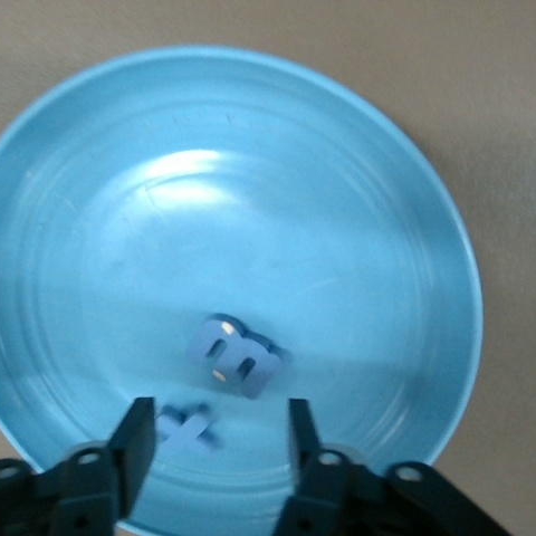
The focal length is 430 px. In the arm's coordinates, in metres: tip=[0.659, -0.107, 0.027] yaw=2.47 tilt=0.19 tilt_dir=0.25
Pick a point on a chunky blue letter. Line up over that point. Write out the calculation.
Chunky blue letter: at (235, 355)
Going straight down, the gripper lands at: (230, 398)
Gap right in the image: about 0.004 m
Gap up in the image: about 0.025 m
Image right, in the arm's axes = (cos(yaw), sin(yaw)) = (cos(2.47), sin(2.47)) = (-0.783, 0.622)
Image up, in the arm's axes = (-sin(yaw), cos(yaw)) = (-0.622, -0.783)
Move = gap right * image right + gap up * image up = 0.004 * (-0.783, 0.622) + 0.025 * (-0.622, -0.783) = (-0.019, -0.017) m
Target = tip + move = (0.659, -0.107) + (-0.019, -0.017) = (0.640, -0.124) m
Length of the move = sqrt((-0.019)^2 + (-0.017)^2) = 0.025 m
Lined up before the move (within 0.02 m)? 0.025 >= 0.02, so no
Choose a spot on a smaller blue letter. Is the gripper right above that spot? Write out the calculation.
Smaller blue letter: at (187, 424)
Going straight down, the gripper lands at: (230, 398)
Gap right in the image: about -0.019 m
Gap up in the image: about -0.013 m
Image right, in the arm's axes = (cos(yaw), sin(yaw)) = (cos(2.47), sin(2.47)) = (-0.783, 0.622)
Image up, in the arm's axes = (-sin(yaw), cos(yaw)) = (-0.622, -0.783)
Move = gap right * image right + gap up * image up = -0.019 * (-0.783, 0.622) + (-0.013) * (-0.622, -0.783) = (0.023, -0.002) m
Target = tip + move = (0.659, -0.107) + (0.023, -0.002) = (0.682, -0.109) m
Length of the move = sqrt(0.023^2 + (-0.002)^2) = 0.023 m
Lined up (within 0.02 m)? 0.023 >= 0.02, so no
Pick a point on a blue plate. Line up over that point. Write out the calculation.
Blue plate: at (87, 201)
Going straight down, the gripper lands at: (230, 398)
Gap right in the image: about -0.054 m
Gap up in the image: about 0.087 m
Image right, in the arm's axes = (cos(yaw), sin(yaw)) = (cos(2.47), sin(2.47)) = (-0.783, 0.622)
Image up, in the arm's axes = (-sin(yaw), cos(yaw)) = (-0.622, -0.783)
Move = gap right * image right + gap up * image up = -0.054 * (-0.783, 0.622) + 0.087 * (-0.622, -0.783) = (-0.012, -0.102) m
Target = tip + move = (0.659, -0.107) + (-0.012, -0.102) = (0.647, -0.209) m
Length of the move = sqrt((-0.012)^2 + (-0.102)^2) = 0.103 m
Lined up before the move (within 0.02 m)? 0.103 >= 0.02, so no
